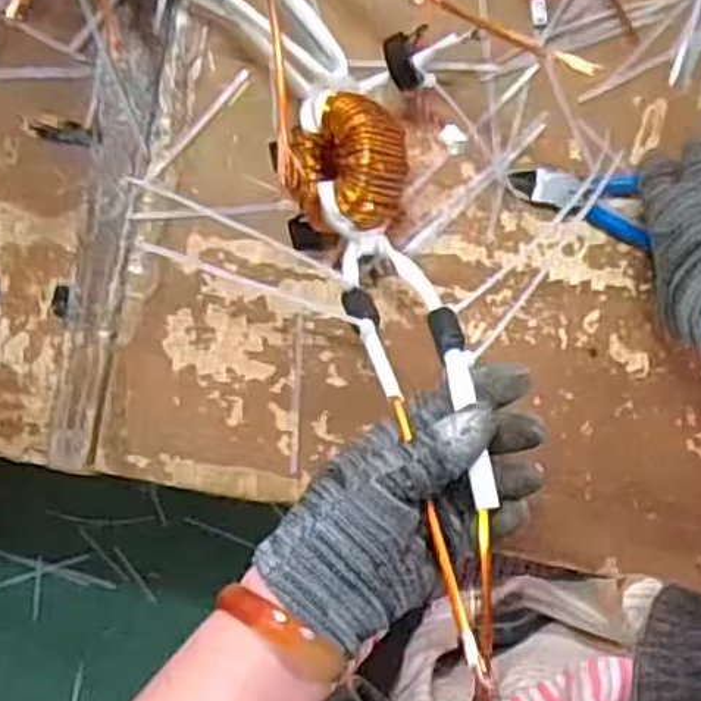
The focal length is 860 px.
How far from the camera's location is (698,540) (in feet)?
1.692

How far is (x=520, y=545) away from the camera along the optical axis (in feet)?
1.723

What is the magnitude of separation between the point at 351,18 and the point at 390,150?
11.4cm

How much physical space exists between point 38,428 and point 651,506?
1.252ft

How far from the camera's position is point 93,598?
1368 millimetres

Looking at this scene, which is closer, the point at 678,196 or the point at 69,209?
the point at 678,196

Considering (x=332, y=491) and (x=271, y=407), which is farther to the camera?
(x=271, y=407)

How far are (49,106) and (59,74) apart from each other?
19 millimetres

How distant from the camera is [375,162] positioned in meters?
0.475

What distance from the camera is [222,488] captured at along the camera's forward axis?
0.545 metres

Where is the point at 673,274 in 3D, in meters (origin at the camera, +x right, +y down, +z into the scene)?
(0.172, -0.041, 0.451)

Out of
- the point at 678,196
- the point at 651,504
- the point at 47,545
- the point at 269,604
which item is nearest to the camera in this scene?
the point at 269,604

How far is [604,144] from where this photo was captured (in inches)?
20.79

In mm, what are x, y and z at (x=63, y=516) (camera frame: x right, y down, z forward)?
(-413, 246, 1304)

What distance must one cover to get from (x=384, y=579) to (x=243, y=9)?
1.042 ft

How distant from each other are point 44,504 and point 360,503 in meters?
1.056

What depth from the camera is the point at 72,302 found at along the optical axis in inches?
21.79

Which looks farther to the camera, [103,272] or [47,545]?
[47,545]

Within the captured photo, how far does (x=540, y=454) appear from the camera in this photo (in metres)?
0.525

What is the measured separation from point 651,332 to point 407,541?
243 mm

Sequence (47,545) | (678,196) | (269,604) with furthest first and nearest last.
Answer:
(47,545), (678,196), (269,604)

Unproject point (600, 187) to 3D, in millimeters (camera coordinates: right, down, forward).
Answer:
(153, -99, 529)

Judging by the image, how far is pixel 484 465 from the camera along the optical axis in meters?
0.376
